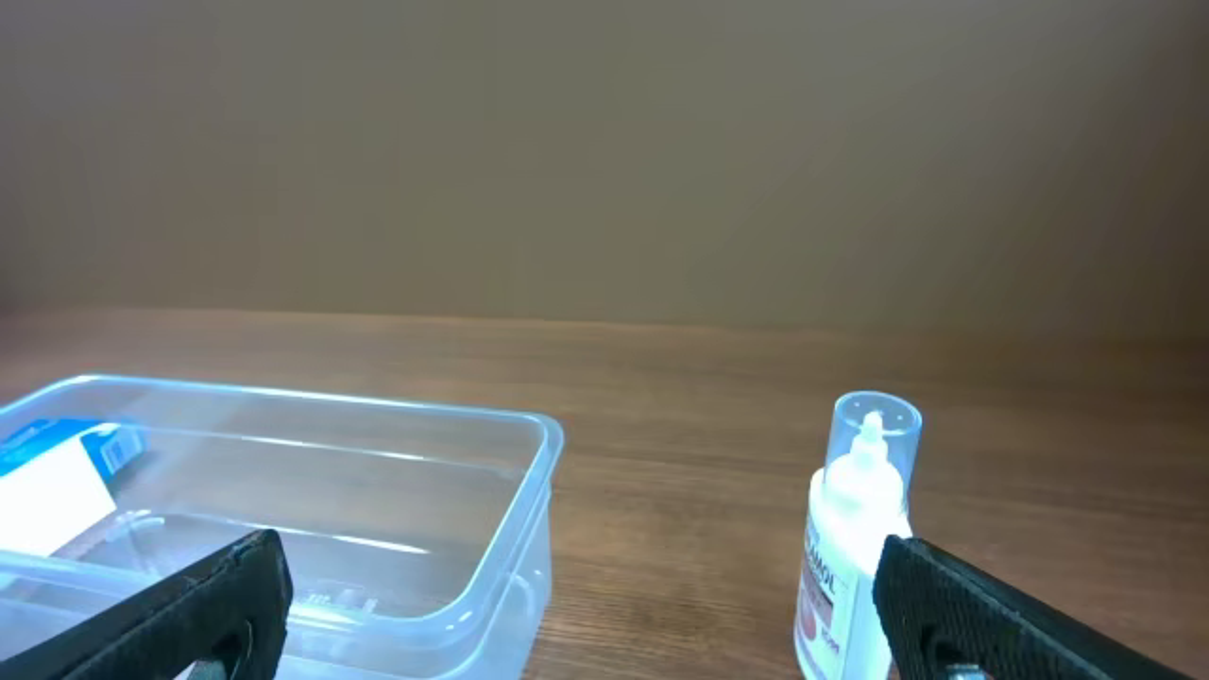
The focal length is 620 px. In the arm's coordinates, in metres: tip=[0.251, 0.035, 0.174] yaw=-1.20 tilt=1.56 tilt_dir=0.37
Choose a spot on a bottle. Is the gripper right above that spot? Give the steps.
Bottle: at (862, 480)
Going straight down, the gripper lands: below the image
Offset right in the image ≈ 0.093 m
Offset up in the image ≈ 0.110 m
Image right, in the arm's axes = (cos(yaw), sin(yaw)) = (cos(-1.20), sin(-1.20)) = (0.362, -0.932)
Image up, in the arm's axes = (-sin(yaw), cos(yaw)) = (0.932, 0.362)
Move = offset right × image right + offset up × image up = 0.093 × (0.362, -0.932) + 0.110 × (0.932, 0.362) = (0.136, -0.047) m
New position = tip + move = (0.251, 0.035) + (0.136, -0.047) = (0.387, -0.012) m
Length of the move = √(0.136² + (-0.047)²) = 0.144 m
Lined up (within 0.02 m)? 0.144 ≥ 0.02, so no
